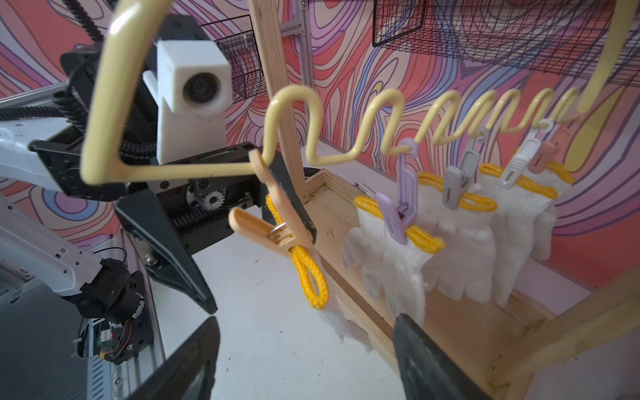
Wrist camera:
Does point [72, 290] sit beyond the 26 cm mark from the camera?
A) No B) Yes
B)
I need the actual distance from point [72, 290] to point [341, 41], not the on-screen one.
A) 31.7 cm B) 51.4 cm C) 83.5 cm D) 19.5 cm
C)
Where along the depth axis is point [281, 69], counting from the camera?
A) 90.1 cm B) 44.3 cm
B)
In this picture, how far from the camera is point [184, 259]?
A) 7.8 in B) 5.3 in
B)
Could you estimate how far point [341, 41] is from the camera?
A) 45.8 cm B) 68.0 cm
B)
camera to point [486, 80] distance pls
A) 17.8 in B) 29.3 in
A)
